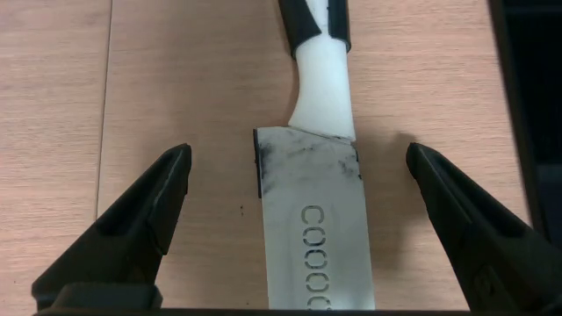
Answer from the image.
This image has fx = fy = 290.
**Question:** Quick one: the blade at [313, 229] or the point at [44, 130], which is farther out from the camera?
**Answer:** I think the point at [44, 130].

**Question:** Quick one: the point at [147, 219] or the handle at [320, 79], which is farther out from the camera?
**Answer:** I think the handle at [320, 79].

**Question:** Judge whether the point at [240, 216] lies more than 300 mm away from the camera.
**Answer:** nope

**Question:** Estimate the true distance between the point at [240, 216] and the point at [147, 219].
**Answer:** I'd say 6.0 cm.

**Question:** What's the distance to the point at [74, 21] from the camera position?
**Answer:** It's 16.5 cm away.

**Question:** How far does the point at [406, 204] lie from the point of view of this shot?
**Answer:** The depth is 13.9 cm.

